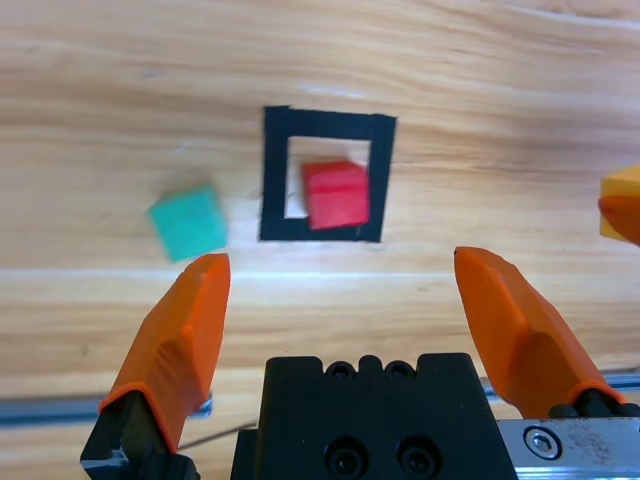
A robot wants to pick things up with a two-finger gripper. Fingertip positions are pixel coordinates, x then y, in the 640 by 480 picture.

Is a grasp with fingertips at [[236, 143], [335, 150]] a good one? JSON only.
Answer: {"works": false, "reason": "finger_hits_object"}

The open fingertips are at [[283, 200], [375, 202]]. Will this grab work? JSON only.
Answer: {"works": true}

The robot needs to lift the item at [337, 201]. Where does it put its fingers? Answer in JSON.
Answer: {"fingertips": [[289, 194], [369, 188]]}

